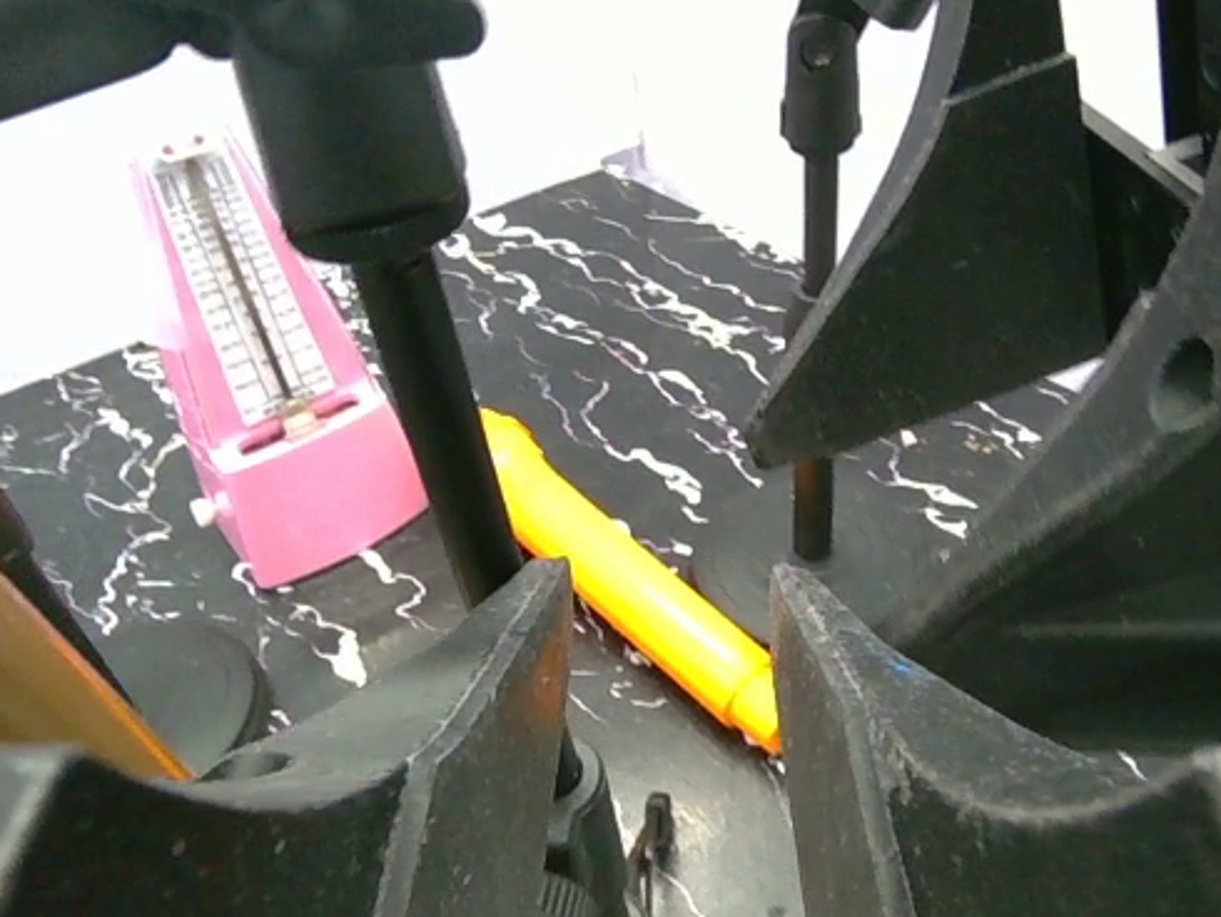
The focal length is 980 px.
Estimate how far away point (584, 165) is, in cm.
80.3
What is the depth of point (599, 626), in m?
0.42
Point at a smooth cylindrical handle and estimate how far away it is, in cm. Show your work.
Pixel: (703, 651)
Endpoints: (600, 615), (654, 556)
Size in the image = √((654 - 600)² + (615 - 556)²) = 80 px
Actual size ≈ 3.3 cm
Distance = focal length × actual size / size in the image = 980 × 3.3 / 80 = 40.4 cm
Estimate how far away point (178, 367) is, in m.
0.42
